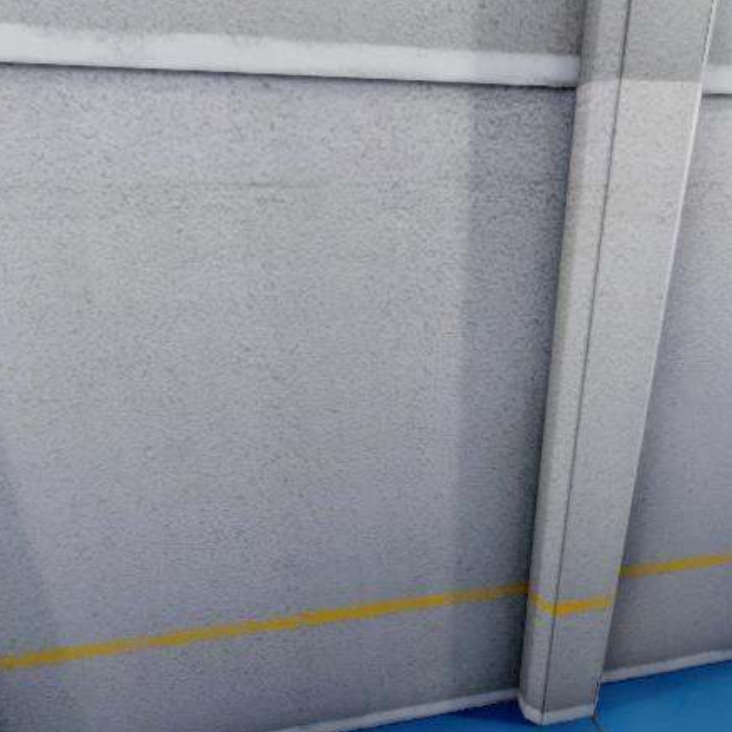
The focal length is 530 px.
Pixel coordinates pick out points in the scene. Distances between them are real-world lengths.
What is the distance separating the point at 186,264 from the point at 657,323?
2.38m

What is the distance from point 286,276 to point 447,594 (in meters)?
2.24

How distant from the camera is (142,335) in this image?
8.78 feet

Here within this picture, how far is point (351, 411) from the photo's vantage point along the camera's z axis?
9.56ft

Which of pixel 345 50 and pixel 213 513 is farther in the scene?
pixel 213 513

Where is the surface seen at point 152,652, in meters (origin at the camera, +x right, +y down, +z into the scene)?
(-1.25, 1.72, 3.24)

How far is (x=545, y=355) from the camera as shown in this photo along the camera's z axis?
294cm

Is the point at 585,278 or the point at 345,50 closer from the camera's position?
the point at 345,50

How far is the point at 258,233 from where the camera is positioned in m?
2.59

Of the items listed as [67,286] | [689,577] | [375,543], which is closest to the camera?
[67,286]

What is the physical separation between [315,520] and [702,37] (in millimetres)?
3052

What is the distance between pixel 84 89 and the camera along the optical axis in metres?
2.36

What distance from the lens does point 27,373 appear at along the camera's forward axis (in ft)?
8.77

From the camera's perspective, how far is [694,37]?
90.8 inches

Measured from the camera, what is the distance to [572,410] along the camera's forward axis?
284 centimetres

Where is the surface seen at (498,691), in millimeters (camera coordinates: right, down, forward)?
(980, 2382, 3709)

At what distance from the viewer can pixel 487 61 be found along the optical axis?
2468mm

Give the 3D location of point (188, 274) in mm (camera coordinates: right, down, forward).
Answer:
(-813, -415, 2614)

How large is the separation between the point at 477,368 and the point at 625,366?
797 mm

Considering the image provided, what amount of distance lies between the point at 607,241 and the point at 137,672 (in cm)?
361

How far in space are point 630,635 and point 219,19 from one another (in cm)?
449

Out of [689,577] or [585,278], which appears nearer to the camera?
[585,278]

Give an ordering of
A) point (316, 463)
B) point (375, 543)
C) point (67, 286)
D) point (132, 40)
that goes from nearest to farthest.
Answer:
point (132, 40) → point (67, 286) → point (316, 463) → point (375, 543)
